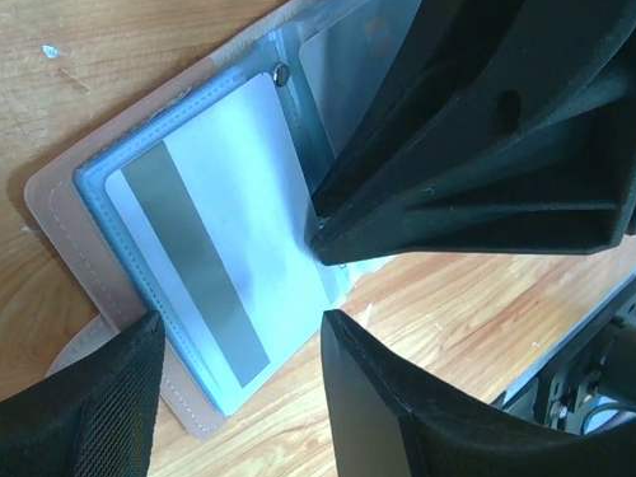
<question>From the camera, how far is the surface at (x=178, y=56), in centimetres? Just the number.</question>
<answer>13.6</answer>
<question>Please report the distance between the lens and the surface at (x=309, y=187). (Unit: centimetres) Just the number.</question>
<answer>16.8</answer>
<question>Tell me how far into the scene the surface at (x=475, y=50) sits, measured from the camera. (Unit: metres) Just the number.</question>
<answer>0.132</answer>
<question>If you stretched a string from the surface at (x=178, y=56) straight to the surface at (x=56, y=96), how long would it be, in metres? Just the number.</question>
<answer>0.034</answer>
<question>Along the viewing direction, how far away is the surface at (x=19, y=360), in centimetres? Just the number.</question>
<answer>12.4</answer>
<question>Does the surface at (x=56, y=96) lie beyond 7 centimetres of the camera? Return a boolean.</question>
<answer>True</answer>
